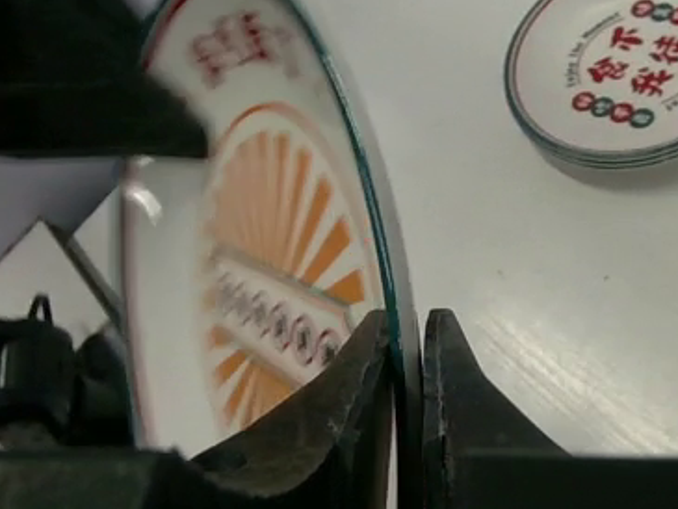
Prompt: Need the closer of the spot at x=649, y=171 and the spot at x=391, y=366 to the camera.
A) the spot at x=649, y=171
B) the spot at x=391, y=366
Response: B)

Prompt: What's the distance from my viewpoint to the spot at x=220, y=249?
A) 6.4 cm
B) 12.5 cm
C) 24.3 cm
Response: C)

Prompt: What's the distance to the spot at x=255, y=357 from the camera position?
A) 13.1 cm
B) 22.7 cm
Response: B)

